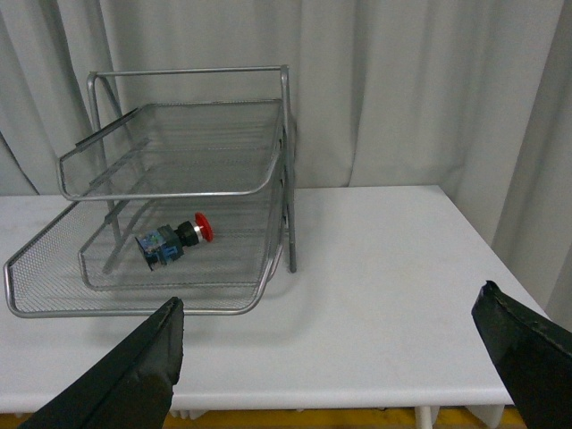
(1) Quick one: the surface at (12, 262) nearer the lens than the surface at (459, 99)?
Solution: yes
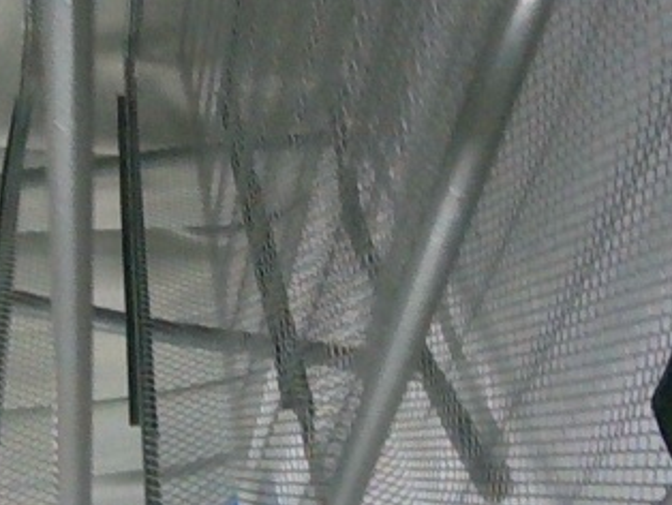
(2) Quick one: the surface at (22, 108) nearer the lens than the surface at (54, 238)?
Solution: no
